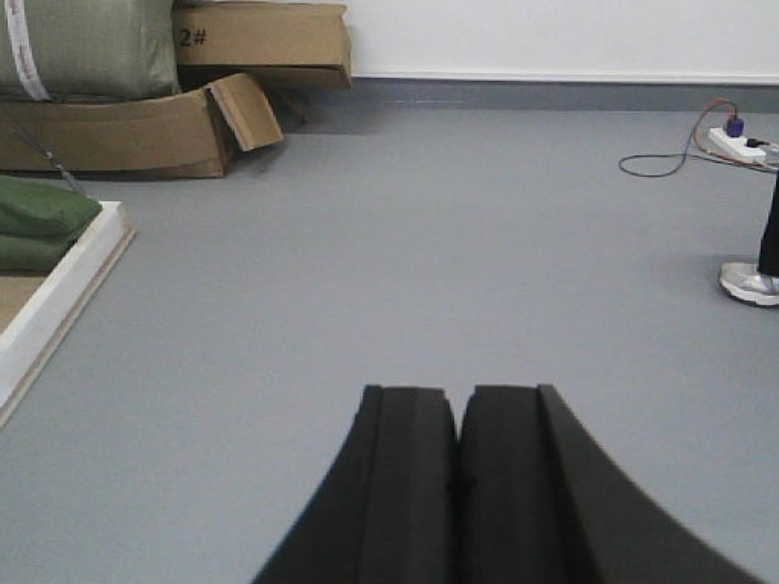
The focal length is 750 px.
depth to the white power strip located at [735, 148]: 234.7 centimeters
